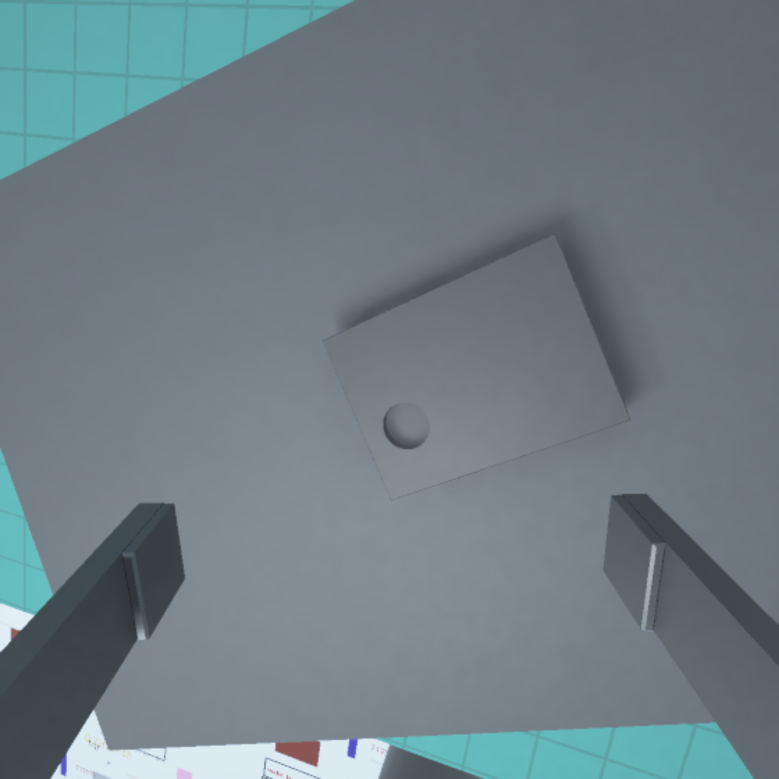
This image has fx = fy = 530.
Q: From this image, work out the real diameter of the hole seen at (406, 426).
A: 26 mm
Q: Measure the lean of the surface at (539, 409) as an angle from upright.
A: 90°
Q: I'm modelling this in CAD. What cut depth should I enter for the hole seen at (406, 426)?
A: 7 mm
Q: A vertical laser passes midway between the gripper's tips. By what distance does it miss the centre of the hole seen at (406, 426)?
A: 43 mm
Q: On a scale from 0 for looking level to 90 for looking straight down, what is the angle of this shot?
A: 72°
